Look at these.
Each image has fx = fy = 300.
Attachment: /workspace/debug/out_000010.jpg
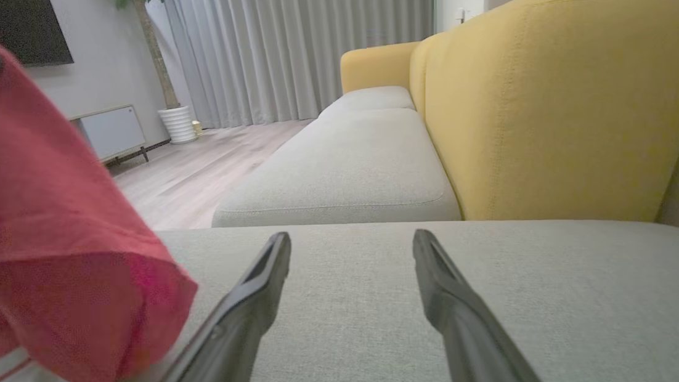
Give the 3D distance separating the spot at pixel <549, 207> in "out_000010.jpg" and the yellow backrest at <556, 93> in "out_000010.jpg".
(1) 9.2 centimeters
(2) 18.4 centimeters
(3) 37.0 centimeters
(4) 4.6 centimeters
(2) 18.4 centimeters
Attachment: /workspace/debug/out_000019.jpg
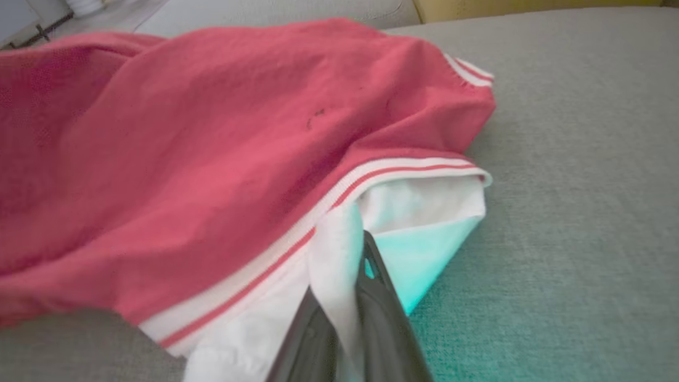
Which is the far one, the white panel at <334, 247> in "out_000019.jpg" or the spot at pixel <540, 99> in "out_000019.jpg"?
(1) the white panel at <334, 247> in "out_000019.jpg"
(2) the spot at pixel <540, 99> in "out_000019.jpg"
(2) the spot at pixel <540, 99> in "out_000019.jpg"
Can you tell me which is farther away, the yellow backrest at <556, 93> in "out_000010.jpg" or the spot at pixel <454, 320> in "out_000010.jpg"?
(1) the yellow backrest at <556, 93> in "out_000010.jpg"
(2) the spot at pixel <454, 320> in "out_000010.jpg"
(1) the yellow backrest at <556, 93> in "out_000010.jpg"
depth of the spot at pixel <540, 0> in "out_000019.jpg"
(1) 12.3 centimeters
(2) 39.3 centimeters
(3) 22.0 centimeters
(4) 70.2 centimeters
(2) 39.3 centimeters
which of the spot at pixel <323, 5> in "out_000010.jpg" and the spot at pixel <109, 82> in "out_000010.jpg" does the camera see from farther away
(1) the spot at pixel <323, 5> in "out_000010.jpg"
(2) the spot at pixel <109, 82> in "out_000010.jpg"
(1) the spot at pixel <323, 5> in "out_000010.jpg"
